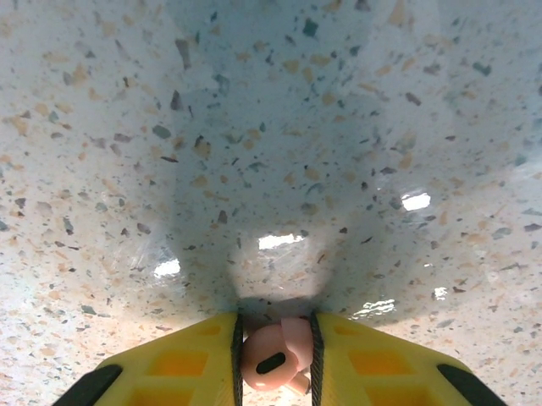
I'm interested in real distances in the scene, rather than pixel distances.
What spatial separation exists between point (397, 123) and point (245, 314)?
0.203 feet

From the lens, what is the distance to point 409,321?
91 millimetres

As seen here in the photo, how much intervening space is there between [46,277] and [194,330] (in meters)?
0.04

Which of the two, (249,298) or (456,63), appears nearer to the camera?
(456,63)

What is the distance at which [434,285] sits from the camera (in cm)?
8.4

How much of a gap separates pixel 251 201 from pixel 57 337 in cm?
7.7

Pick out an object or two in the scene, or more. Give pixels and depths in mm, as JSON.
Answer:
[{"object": "salmon-pink earbud", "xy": [268, 363], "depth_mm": 81}]

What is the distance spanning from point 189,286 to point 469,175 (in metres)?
0.07

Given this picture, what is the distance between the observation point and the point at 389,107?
61mm

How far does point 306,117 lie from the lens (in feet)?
0.20

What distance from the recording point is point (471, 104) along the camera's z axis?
60mm

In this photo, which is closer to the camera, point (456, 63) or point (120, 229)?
point (456, 63)

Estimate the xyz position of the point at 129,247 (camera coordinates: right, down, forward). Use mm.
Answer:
(-34, 10, 80)

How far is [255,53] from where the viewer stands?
0.06 meters

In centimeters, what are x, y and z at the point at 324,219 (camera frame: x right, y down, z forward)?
(1.2, 0.3, 7.4)

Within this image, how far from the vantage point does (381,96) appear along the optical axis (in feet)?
0.20

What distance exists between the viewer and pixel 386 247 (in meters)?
0.08
